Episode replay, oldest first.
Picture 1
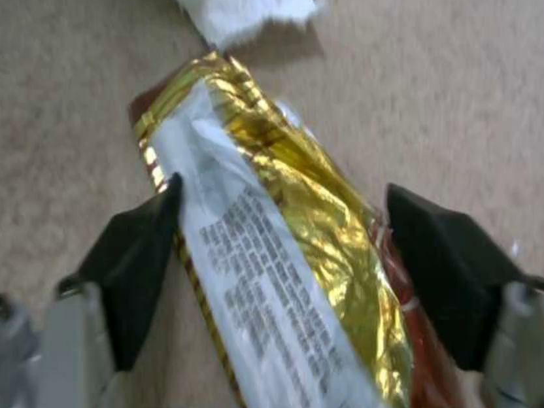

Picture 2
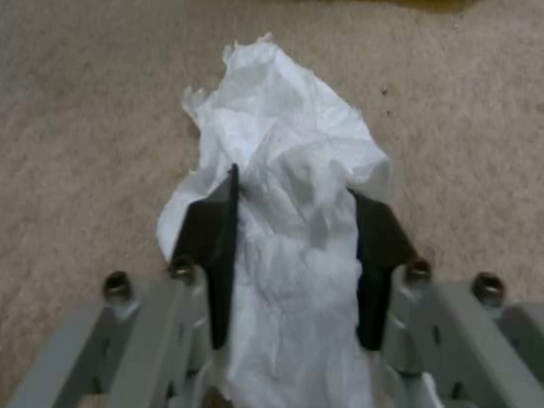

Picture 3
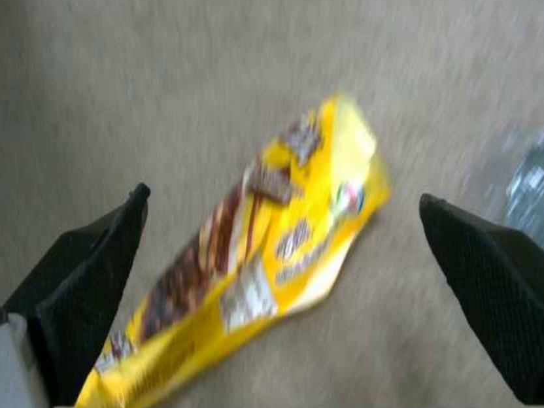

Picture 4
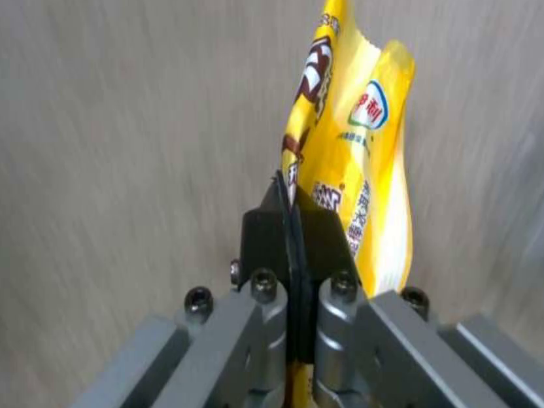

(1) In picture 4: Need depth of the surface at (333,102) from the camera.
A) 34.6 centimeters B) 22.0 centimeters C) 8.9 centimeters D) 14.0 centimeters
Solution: D
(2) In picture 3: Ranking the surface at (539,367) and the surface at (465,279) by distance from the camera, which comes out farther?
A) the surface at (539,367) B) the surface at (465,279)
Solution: B
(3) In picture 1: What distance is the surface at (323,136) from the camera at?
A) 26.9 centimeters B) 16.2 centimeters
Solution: B
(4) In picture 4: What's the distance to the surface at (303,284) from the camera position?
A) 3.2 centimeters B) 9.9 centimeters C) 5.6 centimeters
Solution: B
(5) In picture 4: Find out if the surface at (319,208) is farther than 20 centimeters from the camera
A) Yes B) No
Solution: B
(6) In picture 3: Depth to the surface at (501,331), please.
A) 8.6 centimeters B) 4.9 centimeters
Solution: A
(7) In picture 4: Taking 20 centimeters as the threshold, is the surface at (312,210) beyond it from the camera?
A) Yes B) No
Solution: B
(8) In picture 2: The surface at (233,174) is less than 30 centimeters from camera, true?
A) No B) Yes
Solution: B
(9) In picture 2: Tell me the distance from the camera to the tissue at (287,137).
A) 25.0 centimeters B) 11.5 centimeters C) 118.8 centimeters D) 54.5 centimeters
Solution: B
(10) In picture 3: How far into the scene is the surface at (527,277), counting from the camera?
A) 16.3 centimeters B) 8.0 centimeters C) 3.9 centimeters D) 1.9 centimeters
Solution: B
